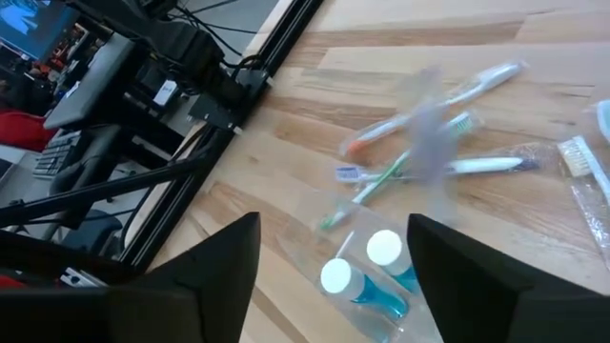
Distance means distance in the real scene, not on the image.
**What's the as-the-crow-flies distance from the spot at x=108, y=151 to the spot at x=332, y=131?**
71.3 centimeters

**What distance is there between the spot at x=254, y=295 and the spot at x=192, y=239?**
17.8 centimeters

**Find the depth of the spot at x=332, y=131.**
40.8 centimeters

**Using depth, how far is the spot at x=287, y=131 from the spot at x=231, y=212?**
14.7 centimeters

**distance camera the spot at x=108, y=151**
83.6 centimeters

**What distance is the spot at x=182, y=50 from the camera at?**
45.9 centimeters

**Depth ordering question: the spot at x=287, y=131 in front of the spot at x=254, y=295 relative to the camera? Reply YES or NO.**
NO

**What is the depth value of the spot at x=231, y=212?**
45.6 centimeters

